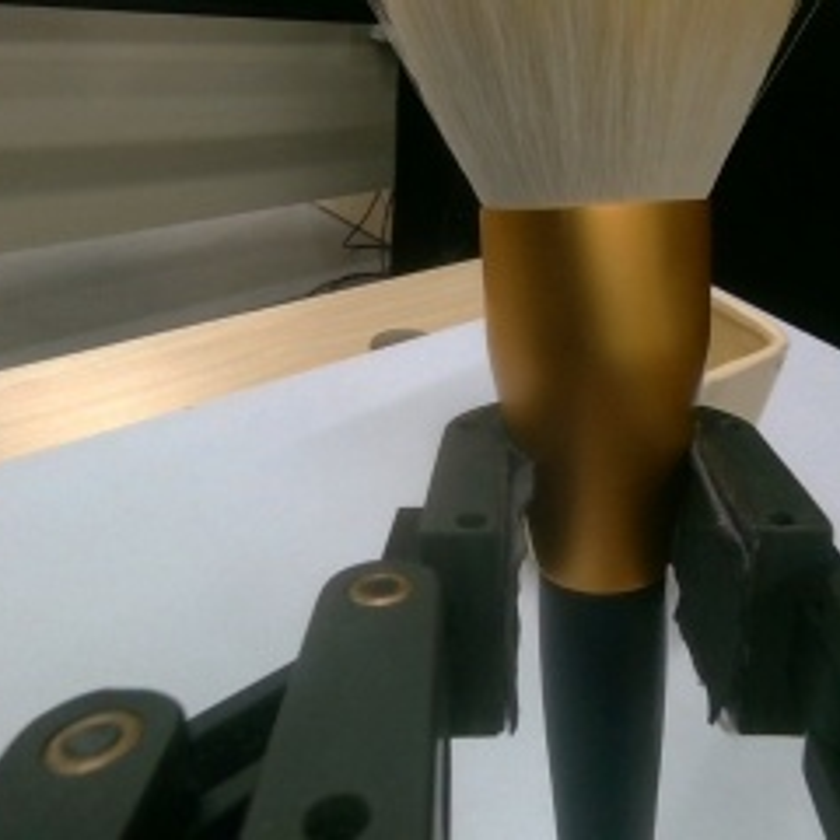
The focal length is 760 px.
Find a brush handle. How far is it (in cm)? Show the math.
Pixel: (600, 628)
Opposite edges: (547, 708), (659, 708)
Size in the image = 659 − 547 = 112 px
True size ≈ 1.4 cm
Distance from the camera = focal length × true size ÷ size in the image = 760 × 1.4 ÷ 112 = 9.5 cm
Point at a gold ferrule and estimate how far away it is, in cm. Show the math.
Pixel: (600, 267)
Opposite edges: (502, 405), (694, 393)
Size in the image = √((694 − 502)² + (405 − 393)²) = 192 px
True size ≈ 2.0 cm
Distance from the camera = focal length × true size ÷ size in the image = 760 × 2.0 ÷ 192 = 7.9 cm
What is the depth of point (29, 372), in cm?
38.7
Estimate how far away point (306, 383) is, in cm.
39.0
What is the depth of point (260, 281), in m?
1.810
